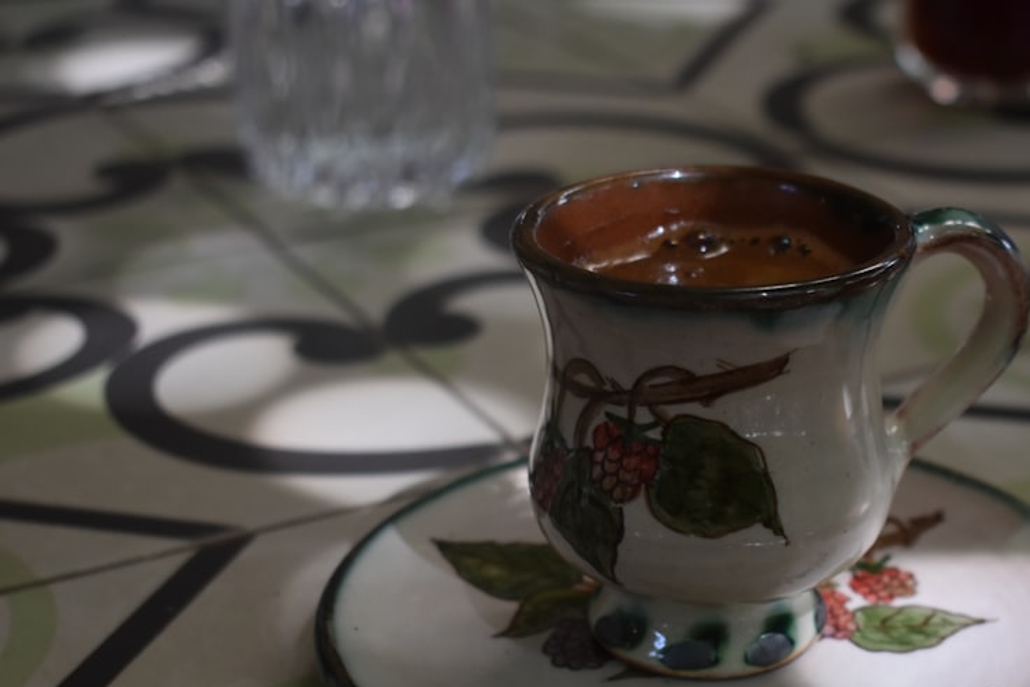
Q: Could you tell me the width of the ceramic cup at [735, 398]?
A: 6.2 centimeters
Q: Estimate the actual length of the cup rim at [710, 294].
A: 6.3 centimeters
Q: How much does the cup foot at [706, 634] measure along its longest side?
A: 3.8 centimeters
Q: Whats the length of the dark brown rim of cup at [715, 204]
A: 6.6 centimeters
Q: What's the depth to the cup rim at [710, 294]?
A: 38.8 centimeters
